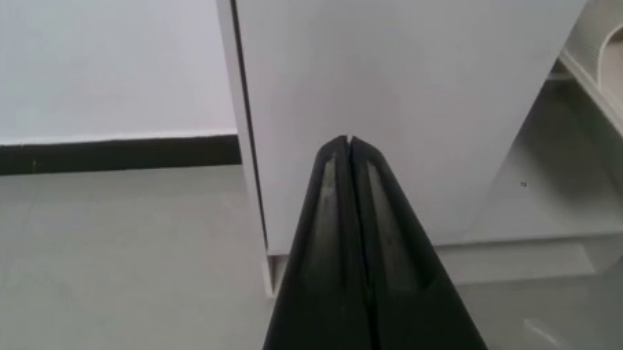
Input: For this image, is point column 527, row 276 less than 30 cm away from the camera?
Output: No
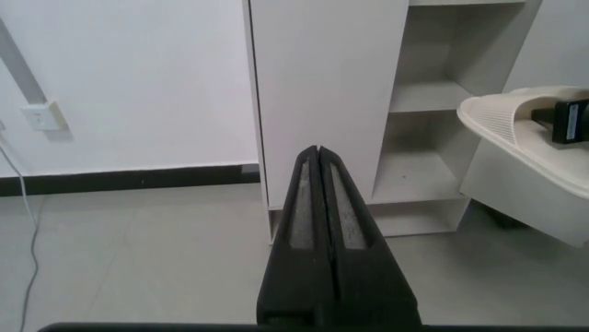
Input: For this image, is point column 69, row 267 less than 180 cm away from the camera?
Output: Yes
